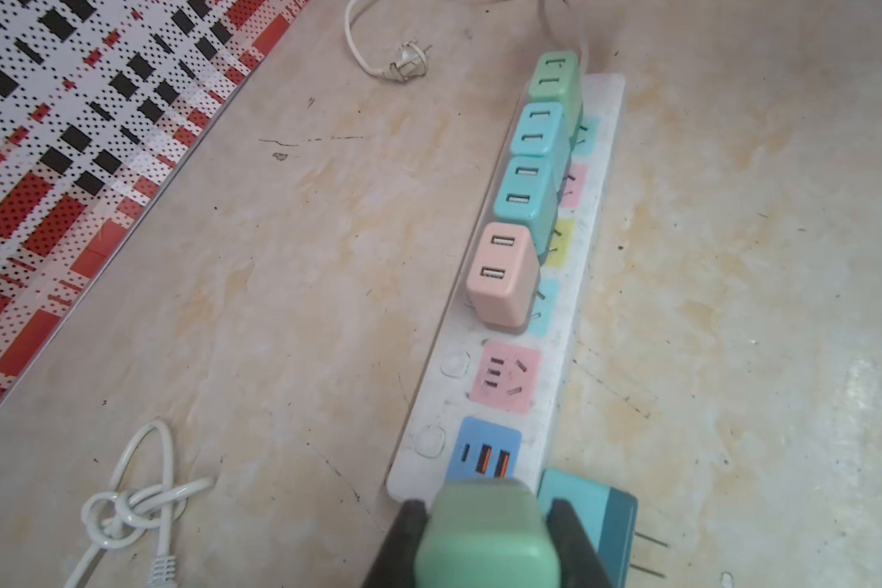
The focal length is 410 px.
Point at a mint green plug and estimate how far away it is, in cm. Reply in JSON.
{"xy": [488, 557], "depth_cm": 7.1}
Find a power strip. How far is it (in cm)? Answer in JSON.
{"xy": [528, 357], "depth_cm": 22.3}
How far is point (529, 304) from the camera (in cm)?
22.5
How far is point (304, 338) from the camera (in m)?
0.31
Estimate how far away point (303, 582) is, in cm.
23.4
